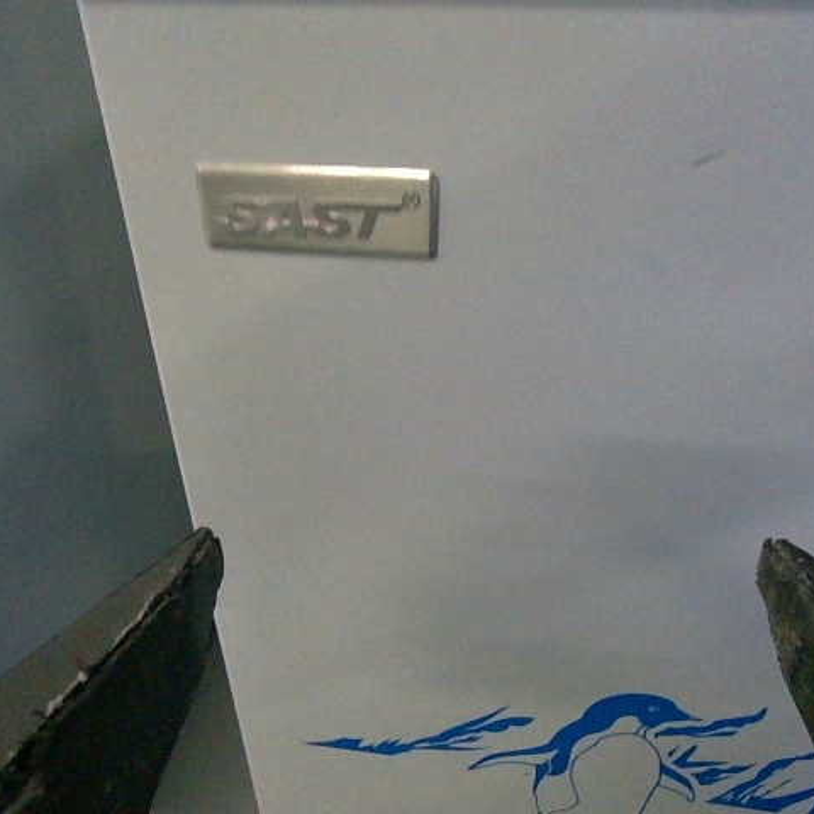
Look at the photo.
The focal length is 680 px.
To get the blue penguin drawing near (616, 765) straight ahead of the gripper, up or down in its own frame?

down

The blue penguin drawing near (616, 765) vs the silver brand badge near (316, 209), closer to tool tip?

the silver brand badge

